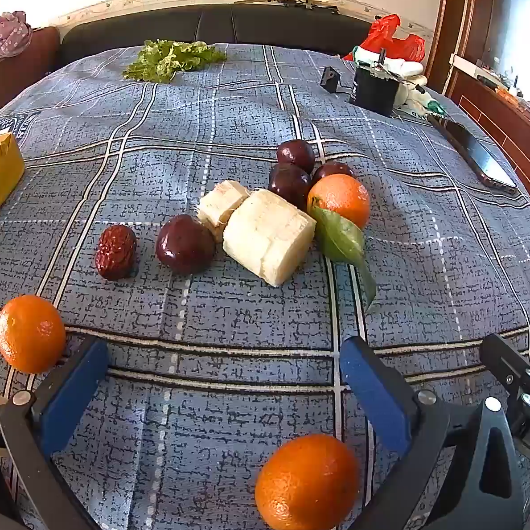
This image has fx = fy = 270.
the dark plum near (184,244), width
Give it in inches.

1.1 in.

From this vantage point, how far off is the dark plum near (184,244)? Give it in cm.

12.3 cm.

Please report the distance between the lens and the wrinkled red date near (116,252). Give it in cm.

12.4 cm.

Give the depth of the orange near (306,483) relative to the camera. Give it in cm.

5.5 cm.

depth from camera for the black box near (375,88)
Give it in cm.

23.2 cm.

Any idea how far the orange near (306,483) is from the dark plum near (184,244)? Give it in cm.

10.6 cm.

